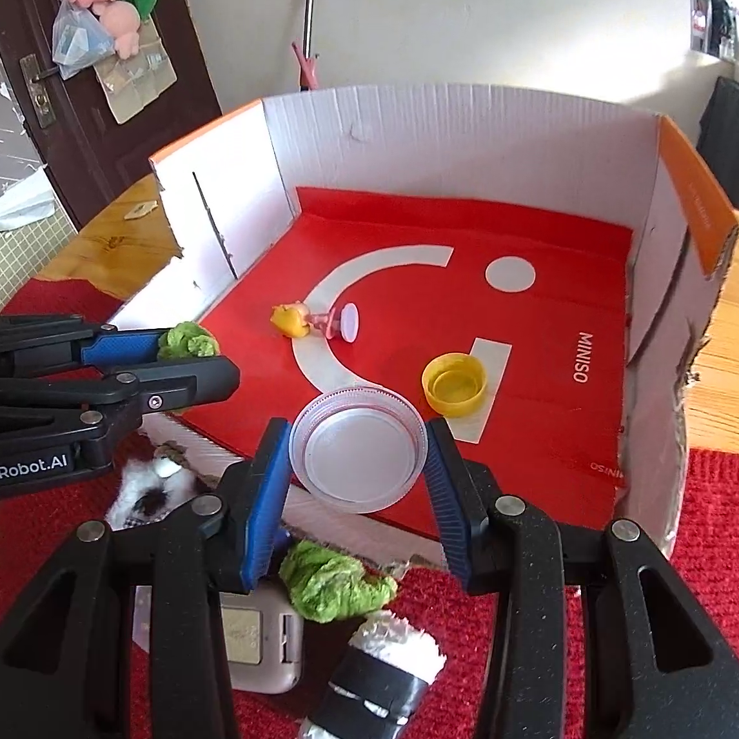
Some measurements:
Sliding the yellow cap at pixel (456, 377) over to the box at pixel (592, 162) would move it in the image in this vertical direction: up.
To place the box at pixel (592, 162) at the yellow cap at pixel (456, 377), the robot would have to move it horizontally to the left in the image.
